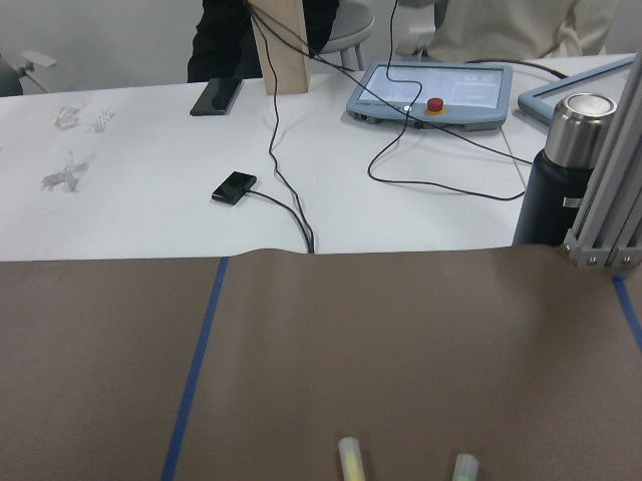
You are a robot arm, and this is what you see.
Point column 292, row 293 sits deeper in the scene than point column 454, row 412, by 105 mm.
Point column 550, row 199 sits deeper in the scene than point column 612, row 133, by 91 mm.
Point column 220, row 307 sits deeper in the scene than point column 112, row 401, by 63 mm.
